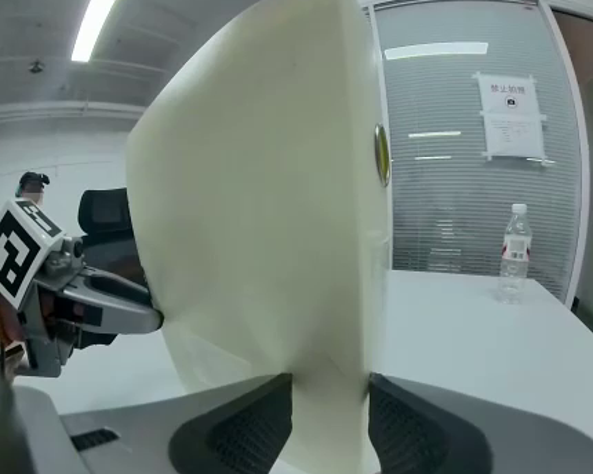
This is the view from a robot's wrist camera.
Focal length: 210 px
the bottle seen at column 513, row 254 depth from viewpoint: 29.6 cm
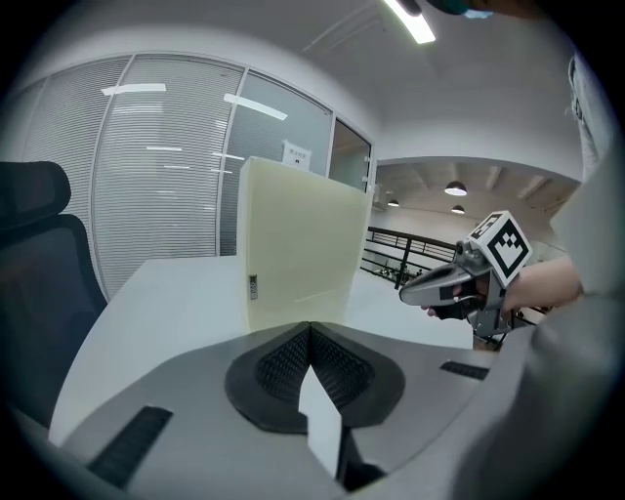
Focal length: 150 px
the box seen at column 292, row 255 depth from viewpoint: 21.2 cm
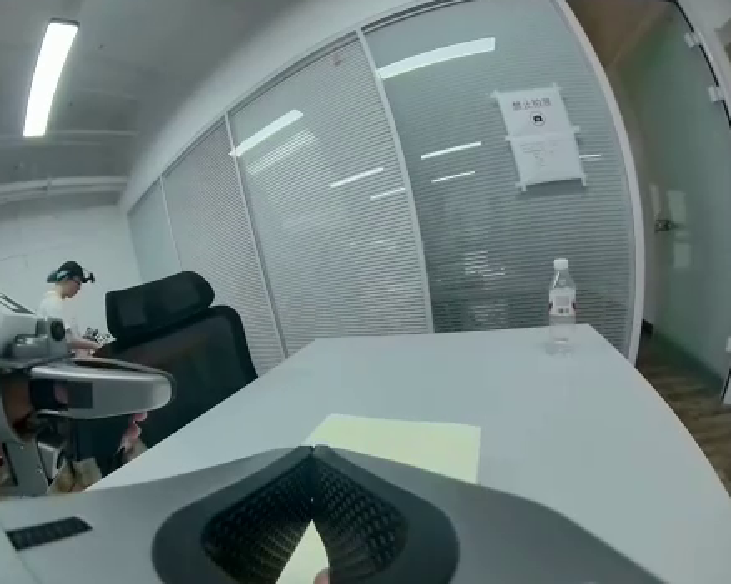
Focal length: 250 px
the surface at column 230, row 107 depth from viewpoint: 149.9 cm
